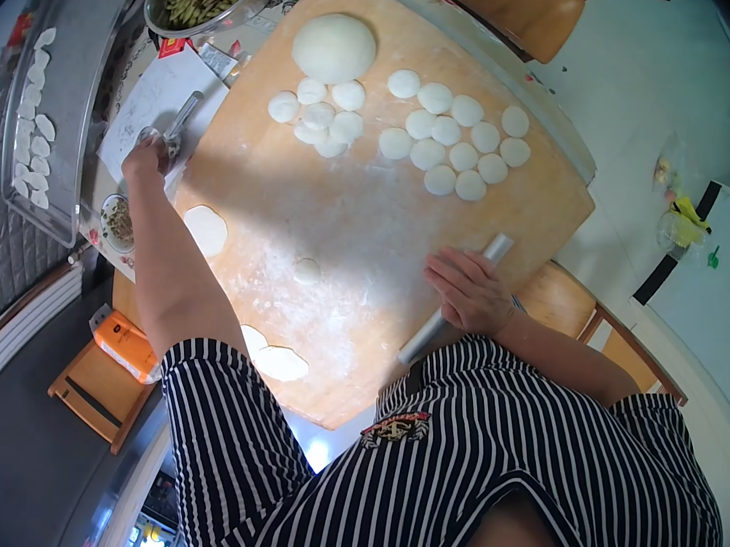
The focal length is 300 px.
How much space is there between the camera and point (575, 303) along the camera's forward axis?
0.844 metres

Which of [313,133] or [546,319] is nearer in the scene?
[313,133]

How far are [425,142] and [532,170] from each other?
15.6cm

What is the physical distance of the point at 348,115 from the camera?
13.36 inches

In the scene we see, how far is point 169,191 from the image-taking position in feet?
1.442

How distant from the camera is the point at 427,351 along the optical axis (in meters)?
0.476

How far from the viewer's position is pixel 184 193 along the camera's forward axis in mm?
399

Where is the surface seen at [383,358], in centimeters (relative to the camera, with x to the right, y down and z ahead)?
(3.2, 15.0, 51.2)

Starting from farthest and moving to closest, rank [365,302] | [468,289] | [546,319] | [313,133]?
[546,319] → [365,302] → [468,289] → [313,133]

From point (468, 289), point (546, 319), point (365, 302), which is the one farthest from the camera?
point (546, 319)

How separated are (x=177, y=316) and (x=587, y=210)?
1.813ft

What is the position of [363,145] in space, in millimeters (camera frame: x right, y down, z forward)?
(-2, -165, 361)

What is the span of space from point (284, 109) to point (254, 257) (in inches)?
8.93

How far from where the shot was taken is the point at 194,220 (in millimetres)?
415

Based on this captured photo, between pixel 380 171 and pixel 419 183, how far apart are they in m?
0.053

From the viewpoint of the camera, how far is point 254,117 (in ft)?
1.133

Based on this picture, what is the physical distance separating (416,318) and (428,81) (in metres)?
0.354

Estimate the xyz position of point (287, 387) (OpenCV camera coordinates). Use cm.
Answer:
(-15.8, 23.2, 56.6)

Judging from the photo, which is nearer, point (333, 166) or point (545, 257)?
point (333, 166)

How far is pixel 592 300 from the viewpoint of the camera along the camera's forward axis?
852mm

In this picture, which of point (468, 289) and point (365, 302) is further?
point (365, 302)

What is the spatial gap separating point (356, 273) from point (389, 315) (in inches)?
3.56

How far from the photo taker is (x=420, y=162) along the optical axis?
0.364 m
